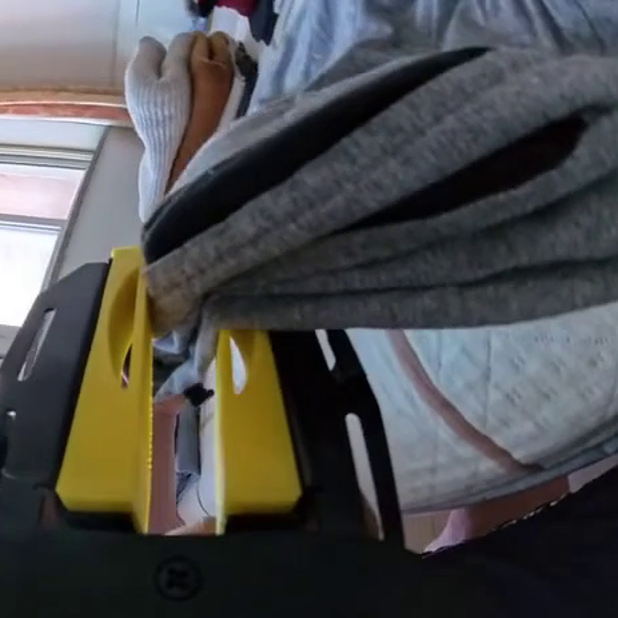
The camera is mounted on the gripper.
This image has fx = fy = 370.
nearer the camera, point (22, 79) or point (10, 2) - Point (10, 2).
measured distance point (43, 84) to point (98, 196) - 0.9 metres.
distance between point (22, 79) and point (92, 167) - 0.8 metres.
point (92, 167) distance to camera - 1.5 metres.
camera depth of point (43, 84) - 1.4 metres.
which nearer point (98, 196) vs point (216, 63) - Point (216, 63).
